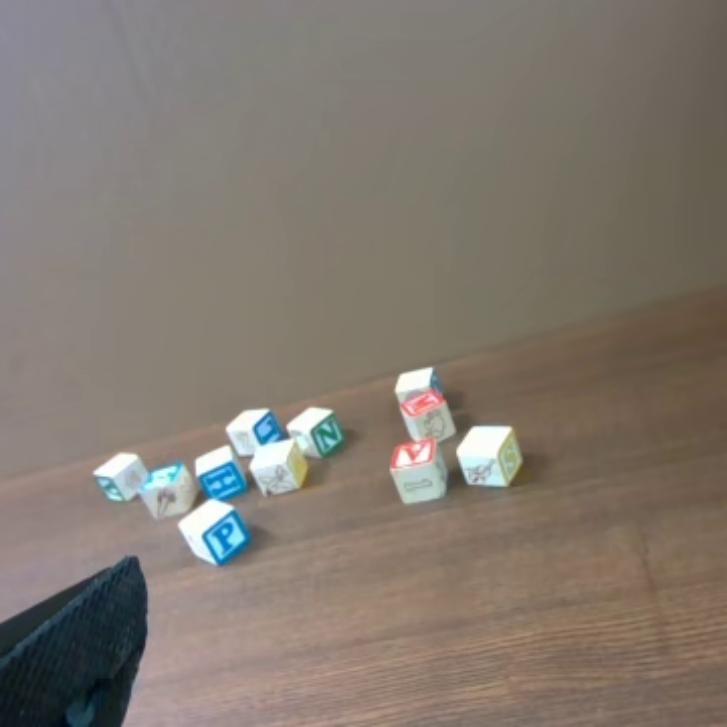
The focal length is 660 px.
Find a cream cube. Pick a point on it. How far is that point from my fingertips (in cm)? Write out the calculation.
Where the fingertips would meet: at (460, 602), depth ~ 9.5 cm
Cream cube: at (417, 467), depth ~ 44.0 cm
Forward = object depth - fingertip depth = 44.0 - 9.5 = 34.5 cm
Right of the fingertips ~ -3.0 cm
Down from the fingertips ~ 3.6 cm
Straight-line distance = sqrt(forward**2 + right**2 + down**2) = sqrt(34.5**2 + (-3.0)**2 + 3.6**2) = 34.8 cm
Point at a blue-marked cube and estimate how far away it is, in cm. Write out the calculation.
Position in the image: (215, 532)
Edges: (198, 507), (231, 555)
Size in pixels = sqrt((231 - 198)**2 + (555 - 507)**2) = 58 px
True size ~ 4.1 cm
Distance from the camera = focal length * true size / size in pixels = 660 * 4.1 / 58 = 46.7 cm
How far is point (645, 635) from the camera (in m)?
0.31
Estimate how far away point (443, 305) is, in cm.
61.7
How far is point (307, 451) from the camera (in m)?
0.54
